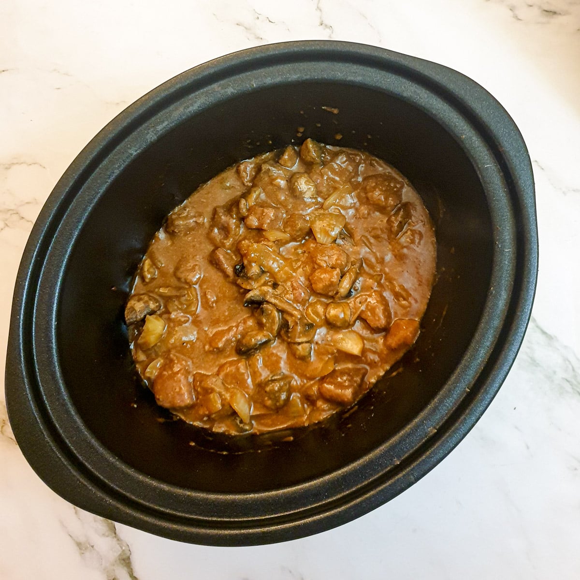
**Can you estimate how wide the beef chunk at (174, 383) actually is, in centimeters? Leave out the unit.**
4

**what depth is the beef chunk at (174, 383) at
(in centimeters) Leave out the unit.**
45

**How much length does the sliced mushroom at (270, 298) have, in centimeters? Leave out the unit.**
4

**Tell me how far into the scene the sliced mushroom at (270, 298) sits, measured from the camera. (in centimeters) Leave out the unit.**
46

